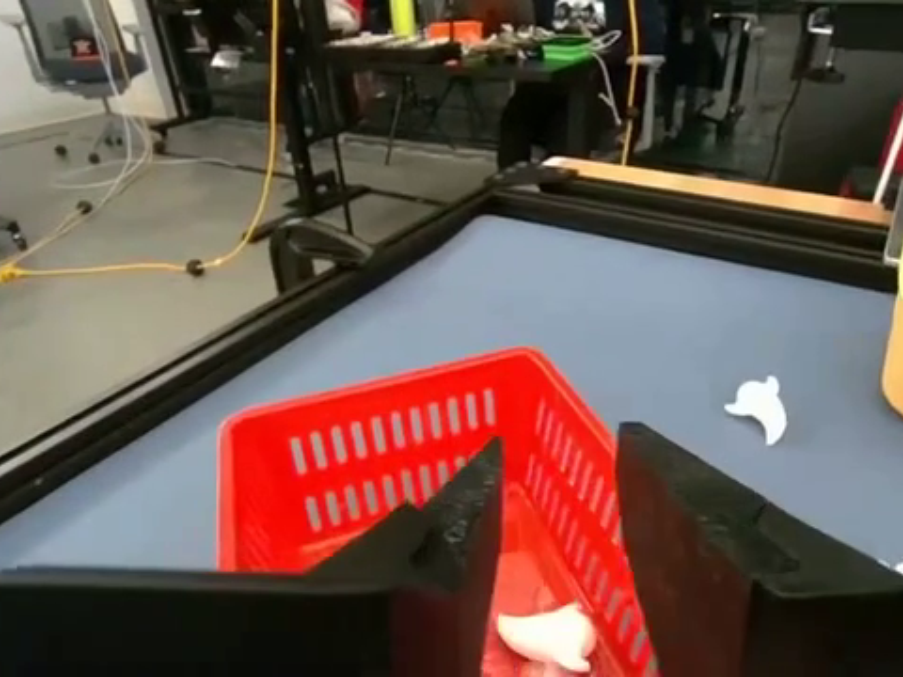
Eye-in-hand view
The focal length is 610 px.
Suppose you stand behind the camera facing the same way. Which shoulder, left or right, is the white ghost trinket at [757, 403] closer to?

right

Shifting the gripper to the camera's left: is that moving closer to the white ghost trinket?

no

